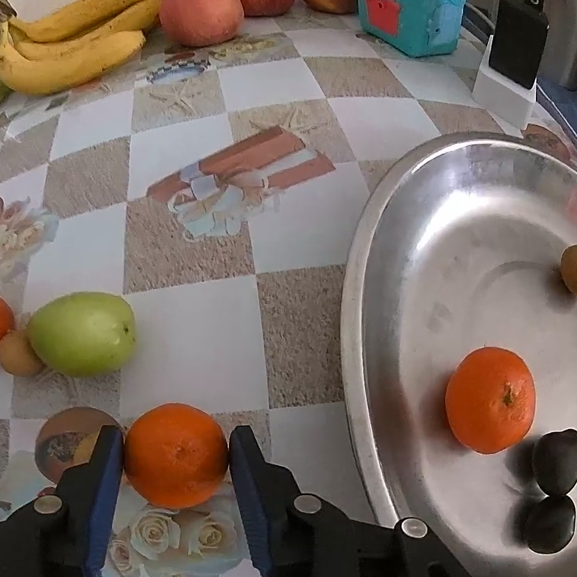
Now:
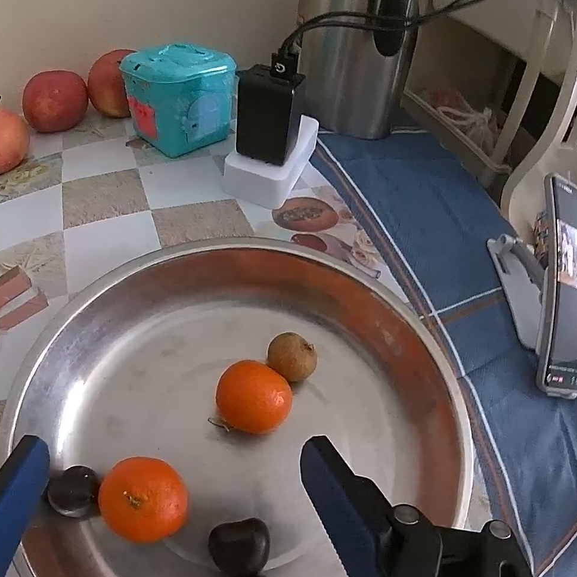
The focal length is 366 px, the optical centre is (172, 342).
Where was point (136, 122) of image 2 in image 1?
[368, 17]
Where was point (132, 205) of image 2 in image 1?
[394, 90]
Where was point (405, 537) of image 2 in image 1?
on the gripper
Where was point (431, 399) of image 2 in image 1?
out of view
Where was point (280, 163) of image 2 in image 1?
[528, 86]
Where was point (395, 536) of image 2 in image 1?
on the gripper
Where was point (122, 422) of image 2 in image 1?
[446, 311]
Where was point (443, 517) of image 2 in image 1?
out of view
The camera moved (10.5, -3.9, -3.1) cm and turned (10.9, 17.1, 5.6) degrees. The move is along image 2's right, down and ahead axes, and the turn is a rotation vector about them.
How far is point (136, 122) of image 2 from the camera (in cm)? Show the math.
Same point in image 1: (368, 17)
Lens distortion: too large to triangulate
Depth ≈ 29.3 cm
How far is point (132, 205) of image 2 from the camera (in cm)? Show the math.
Same point in image 1: (394, 90)
Lens distortion: too large to triangulate
Depth ≈ 26.5 cm
